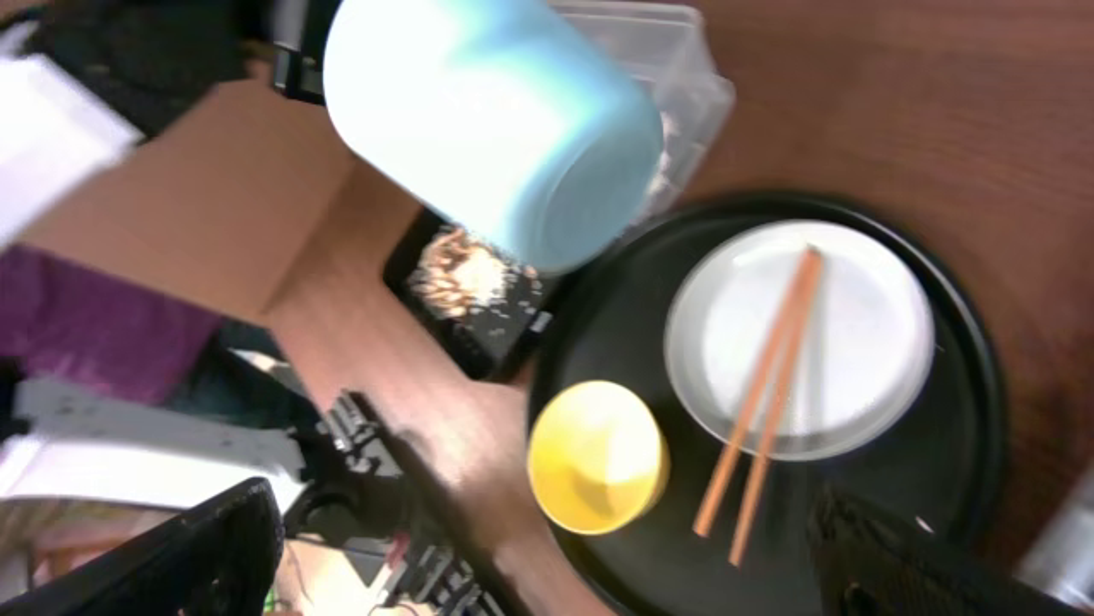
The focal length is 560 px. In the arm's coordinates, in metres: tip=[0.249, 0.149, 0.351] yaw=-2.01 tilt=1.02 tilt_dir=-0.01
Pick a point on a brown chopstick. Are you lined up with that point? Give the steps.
Brown chopstick: at (811, 259)
Going straight down, the gripper lands at: (844, 562)
Error right in the picture ≈ 0.023 m (as if seen from straight overhead; perspective puts the point's pixel left of the landing spot)
Error up in the picture ≈ 0.220 m
Picture right, in the arm's axes = (cos(yaw), sin(yaw)) = (cos(-2.01), sin(-2.01)) = (-0.425, -0.905)
Picture up, in the arm's axes = (-sin(yaw), cos(yaw)) = (0.905, -0.425)
Move = error right * picture right + error up * picture up = 0.023 * (-0.425, -0.905) + 0.220 * (0.905, -0.425) = (0.189, -0.114) m
New position = tip + move = (0.249, 0.149) + (0.189, -0.114) = (0.438, 0.035) m
Length of the move = sqrt(0.189^2 + (-0.114)^2) = 0.221 m
Lined up (within 0.02 m)? 0.221 >= 0.02, so no
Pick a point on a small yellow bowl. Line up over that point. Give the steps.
Small yellow bowl: at (599, 452)
Going straight down, the gripper lands at: (844, 562)
Error right in the picture ≈ -0.180 m
Error up in the picture ≈ 0.091 m
Picture right, in the arm's axes = (cos(yaw), sin(yaw)) = (cos(-2.01), sin(-2.01)) = (-0.425, -0.905)
Picture up, in the arm's axes = (-sin(yaw), cos(yaw)) = (0.905, -0.425)
Move = error right * picture right + error up * picture up = -0.180 * (-0.425, -0.905) + 0.091 * (0.905, -0.425) = (0.159, 0.124) m
New position = tip + move = (0.249, 0.149) + (0.159, 0.124) = (0.408, 0.273) m
Length of the move = sqrt(0.159^2 + 0.124^2) = 0.202 m
Lined up before moving (within 0.02 m)? 0.202 >= 0.02, so no
